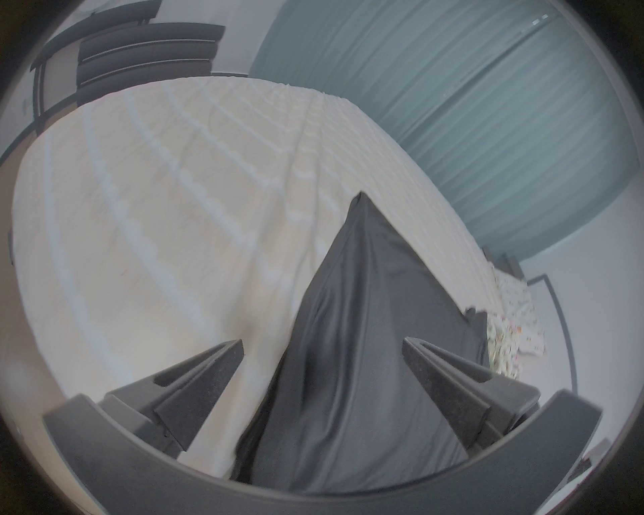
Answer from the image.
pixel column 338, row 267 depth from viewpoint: 20.0 centimeters
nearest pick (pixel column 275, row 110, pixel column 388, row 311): Pixel column 388, row 311
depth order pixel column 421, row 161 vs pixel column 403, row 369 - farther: Pixel column 421, row 161
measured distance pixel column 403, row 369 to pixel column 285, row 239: 21.1 centimeters
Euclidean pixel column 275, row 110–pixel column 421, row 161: 132.1 centimeters
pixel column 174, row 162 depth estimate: 14.5 centimeters
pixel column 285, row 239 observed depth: 17.7 centimeters
